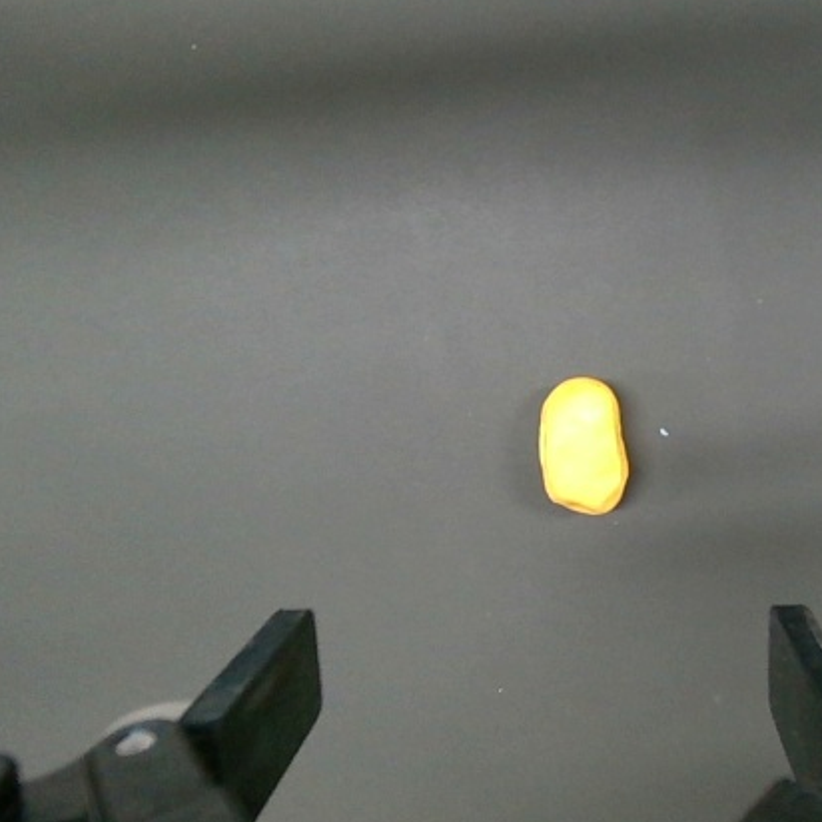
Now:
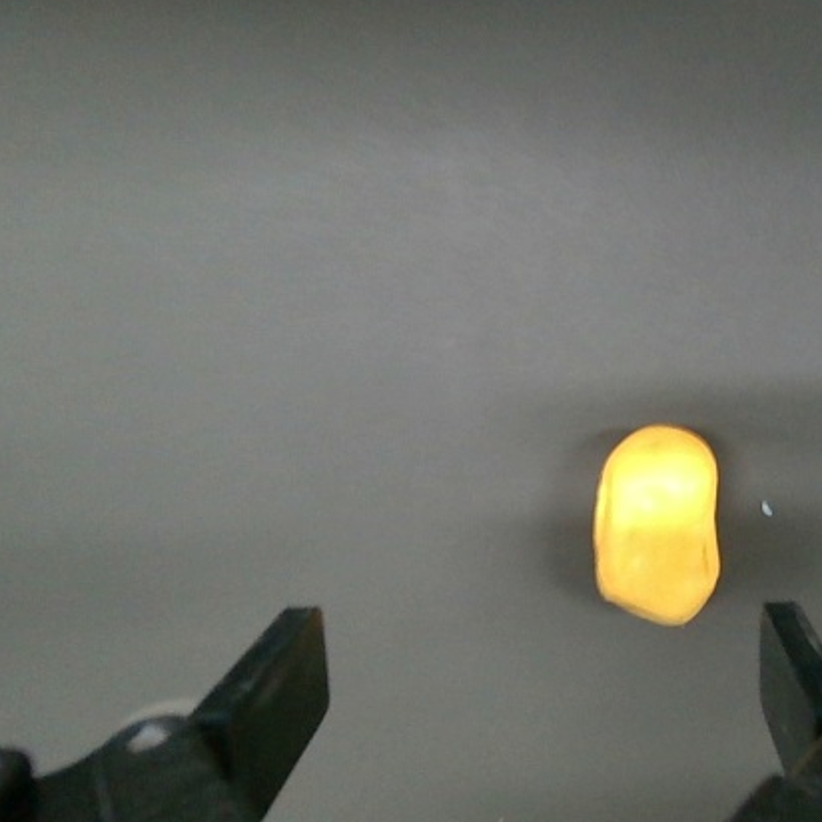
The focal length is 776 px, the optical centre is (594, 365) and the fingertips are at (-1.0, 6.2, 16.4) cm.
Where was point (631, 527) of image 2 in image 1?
[561, 446]
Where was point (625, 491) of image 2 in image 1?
[555, 423]
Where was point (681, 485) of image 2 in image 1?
[592, 413]
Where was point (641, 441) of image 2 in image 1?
[563, 388]
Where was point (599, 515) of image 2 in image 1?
[541, 443]
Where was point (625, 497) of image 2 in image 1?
[556, 427]
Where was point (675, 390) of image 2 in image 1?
[587, 353]
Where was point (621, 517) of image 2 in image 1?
[555, 441]
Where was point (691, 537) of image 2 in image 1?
[603, 448]
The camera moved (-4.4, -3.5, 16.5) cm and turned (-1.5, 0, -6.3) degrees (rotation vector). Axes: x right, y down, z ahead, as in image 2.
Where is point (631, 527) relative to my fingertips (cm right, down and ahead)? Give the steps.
Same point in image 1: (561, 446)
Lens distortion: small
With the camera's turn undone = (561, 446) rotated by (1.5, 0, 6.3) degrees = (554, 421)
Parallax in y = 421 - 527 = -106 px
Pixels from centre = 421 - 365 = 56 px
Depth = (focal length × move down - pixels from centre × move ahead) / parallax = (776 × (-3.5) - 56 × 16.5) / (-106) = (-2716 - 924) / (-106) = -3640 / (-106) = 34.3 cm
Right of the camera = (x - centre x) × depth / focal length = (631 - 594) × 34.3 / 776 = 1.6 cm
Down from the camera = (y - centre y) × depth / focal length = (527 - 365) × 34.3 / 776 = 7.2 cm
Offset = (right, down, depth) - fingertips = (1.6, 7.2, 34.3) - (-1.0, 6.2, 16.4) = (2.6, 1.0, 17.9) cm
Between the fingers? no
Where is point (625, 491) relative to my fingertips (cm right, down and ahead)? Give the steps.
Same point in image 1: (555, 423)
Lens distortion: small
With the camera's turn undone = (555, 423) rotated by (1.5, 0, 6.3) degrees = (550, 398)
Parallax in y = 398 - 491 = -93 px
Pixels from centre = 398 - 365 = 33 px
Depth = (focal length × move down - pixels from centre × move ahead) / parallax = (776 × (-3.5) - 33 × 16.5) / (-93) = (-2716 - 544.5) / (-93) = -3260.5 / (-93) = 35.1 cm
Right of the camera = (x - centre x) × depth / focal length = (625 - 594) × 35.1 / 776 = 1.4 cm
Down from the camera = (y - centre y) × depth / focal length = (491 - 365) × 35.1 / 776 = 5.7 cm
Offset = (right, down, depth) - fingertips = (1.4, 5.7, 35.1) - (-1.0, 6.2, 16.4) = (2.4, -0.5, 18.7) cm
Between the fingers? no
